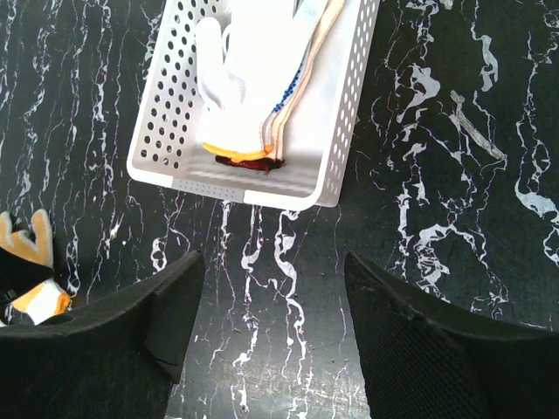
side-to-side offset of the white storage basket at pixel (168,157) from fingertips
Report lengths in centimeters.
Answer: It's 12.4 centimeters to the left.
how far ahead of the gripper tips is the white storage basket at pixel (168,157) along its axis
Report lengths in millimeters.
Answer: 215 millimeters in the pointing direction.
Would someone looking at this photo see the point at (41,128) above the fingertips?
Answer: Yes.
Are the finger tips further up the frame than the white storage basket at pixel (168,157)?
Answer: No.
